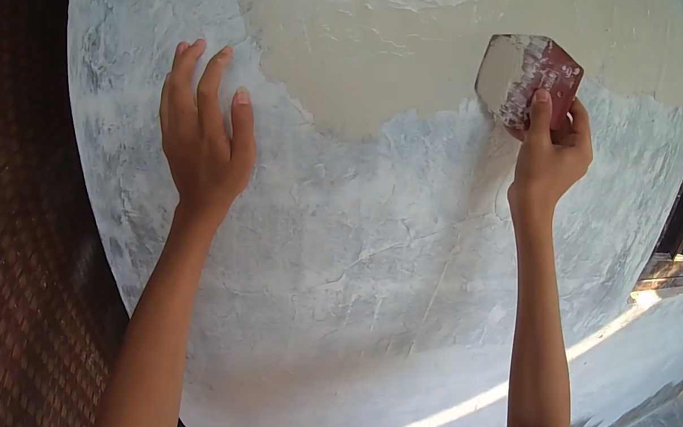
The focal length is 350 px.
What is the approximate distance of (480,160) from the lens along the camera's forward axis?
360 mm

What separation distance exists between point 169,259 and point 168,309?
1.96 inches

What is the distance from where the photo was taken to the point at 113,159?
30.5cm

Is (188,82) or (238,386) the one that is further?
(238,386)

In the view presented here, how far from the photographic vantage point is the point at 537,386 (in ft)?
0.831

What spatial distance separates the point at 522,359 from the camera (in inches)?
10.80

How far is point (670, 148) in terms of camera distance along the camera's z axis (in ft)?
1.233

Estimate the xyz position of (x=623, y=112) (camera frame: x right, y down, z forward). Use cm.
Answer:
(37.5, -15.8, 34.1)

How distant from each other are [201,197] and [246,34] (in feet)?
0.496

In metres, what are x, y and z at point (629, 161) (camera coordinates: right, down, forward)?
(0.421, -0.097, 0.379)

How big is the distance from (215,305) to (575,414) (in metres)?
1.196

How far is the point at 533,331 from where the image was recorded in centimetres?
26.8

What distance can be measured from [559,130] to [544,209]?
8.8cm

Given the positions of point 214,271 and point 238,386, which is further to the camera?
point 238,386

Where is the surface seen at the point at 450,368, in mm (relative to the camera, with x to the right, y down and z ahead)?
(195, 274, 553)

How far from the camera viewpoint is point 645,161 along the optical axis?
0.383 meters

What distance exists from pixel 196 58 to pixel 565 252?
0.530 m

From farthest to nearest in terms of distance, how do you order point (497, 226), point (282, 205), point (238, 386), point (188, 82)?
point (238, 386) > point (497, 226) > point (282, 205) > point (188, 82)

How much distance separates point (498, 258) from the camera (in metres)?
0.430

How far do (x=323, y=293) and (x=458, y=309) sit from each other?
20.4 cm

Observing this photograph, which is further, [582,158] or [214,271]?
[214,271]

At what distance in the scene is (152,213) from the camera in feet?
1.121

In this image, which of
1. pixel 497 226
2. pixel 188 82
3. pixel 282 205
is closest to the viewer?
pixel 188 82
